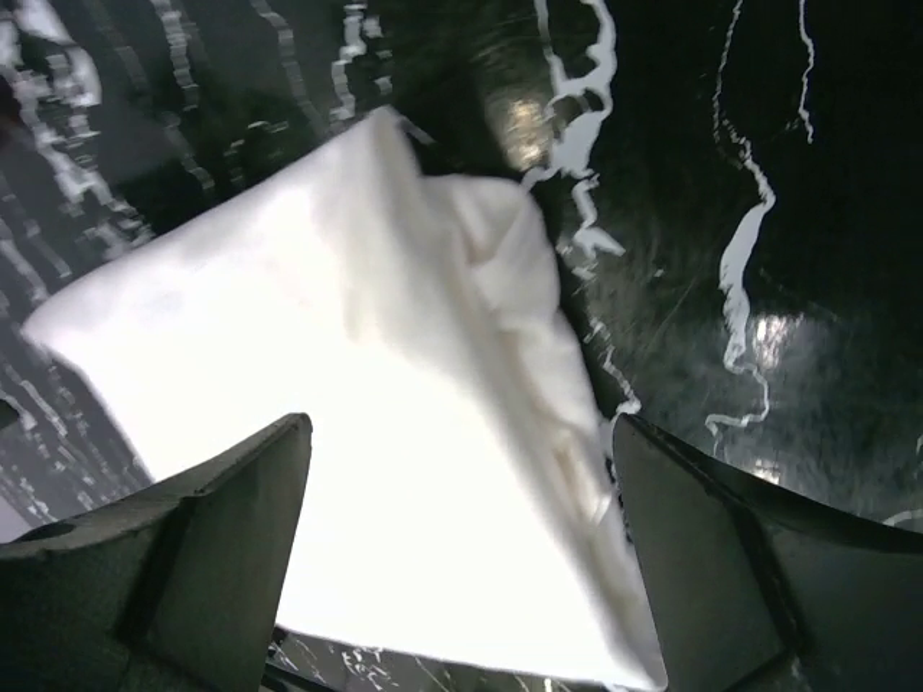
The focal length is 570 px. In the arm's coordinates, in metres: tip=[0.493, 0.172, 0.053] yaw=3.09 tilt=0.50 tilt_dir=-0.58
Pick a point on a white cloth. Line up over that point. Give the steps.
White cloth: at (364, 294)
Where the gripper would land: (477, 400)
Error right in the image ~ -0.035 m
Error up in the image ~ 0.025 m
Image right, in the arm's axes = (cos(yaw), sin(yaw)) = (cos(3.09), sin(3.09)) = (-0.999, 0.052)
Image up, in the arm's axes = (-sin(yaw), cos(yaw)) = (-0.052, -0.999)
Move = error right * image right + error up * image up = -0.035 * (-0.999, 0.052) + 0.025 * (-0.052, -0.999) = (0.034, -0.027) m
Goal = tip + move = (0.493, 0.172) + (0.034, -0.027) = (0.527, 0.145) m
Length of the move = sqrt(0.034**2 + (-0.027)**2) = 0.043 m
Already lined up (within 0.02 m)? 0.043 >= 0.02, so no
